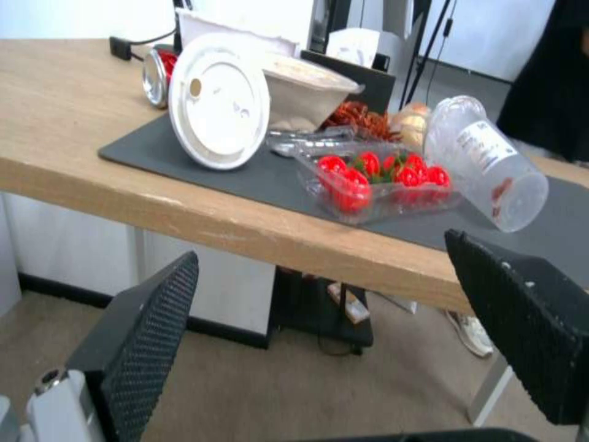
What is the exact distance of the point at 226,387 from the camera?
0.953m

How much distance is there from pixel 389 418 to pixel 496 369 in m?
0.378

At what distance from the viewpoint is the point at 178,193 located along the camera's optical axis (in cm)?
22.6

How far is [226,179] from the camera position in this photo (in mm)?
258

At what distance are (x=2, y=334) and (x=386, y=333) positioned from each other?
136.5cm

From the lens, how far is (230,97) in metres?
0.248

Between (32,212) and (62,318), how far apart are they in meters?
0.280

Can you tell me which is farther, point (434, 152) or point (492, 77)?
point (492, 77)

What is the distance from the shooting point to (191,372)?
961mm

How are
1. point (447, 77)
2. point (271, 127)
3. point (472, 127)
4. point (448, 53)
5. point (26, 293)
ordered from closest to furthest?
point (472, 127), point (271, 127), point (26, 293), point (448, 53), point (447, 77)

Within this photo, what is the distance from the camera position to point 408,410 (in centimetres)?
104.4

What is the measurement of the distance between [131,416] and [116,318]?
0.019 metres

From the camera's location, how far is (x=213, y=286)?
1.014 meters

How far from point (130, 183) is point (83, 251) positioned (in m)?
0.981

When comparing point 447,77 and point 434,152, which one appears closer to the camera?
point 434,152

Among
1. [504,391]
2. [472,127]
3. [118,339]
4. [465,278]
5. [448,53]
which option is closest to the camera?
[118,339]

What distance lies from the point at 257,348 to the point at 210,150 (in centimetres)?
92.4

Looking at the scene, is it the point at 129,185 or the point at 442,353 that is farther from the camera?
the point at 442,353

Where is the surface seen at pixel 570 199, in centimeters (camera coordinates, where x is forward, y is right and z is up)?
(46.8, 43.1, 3.4)

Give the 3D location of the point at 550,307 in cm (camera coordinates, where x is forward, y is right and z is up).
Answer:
(7.1, 6.0, -1.4)

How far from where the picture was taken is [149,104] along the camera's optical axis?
15.07 inches

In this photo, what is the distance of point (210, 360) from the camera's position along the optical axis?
101.1cm

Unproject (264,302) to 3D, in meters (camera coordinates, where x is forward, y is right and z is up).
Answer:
(1.029, -0.110, -0.195)
